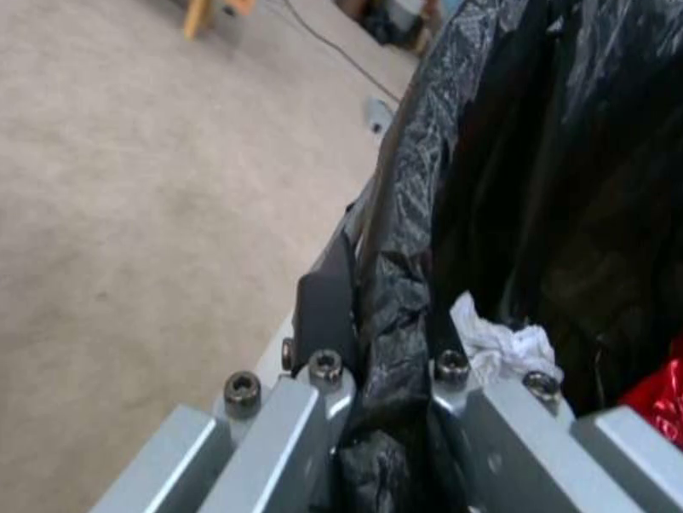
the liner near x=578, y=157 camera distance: 186 millimeters
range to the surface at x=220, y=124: 1070 millimeters
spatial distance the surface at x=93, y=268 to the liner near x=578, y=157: 634 millimeters
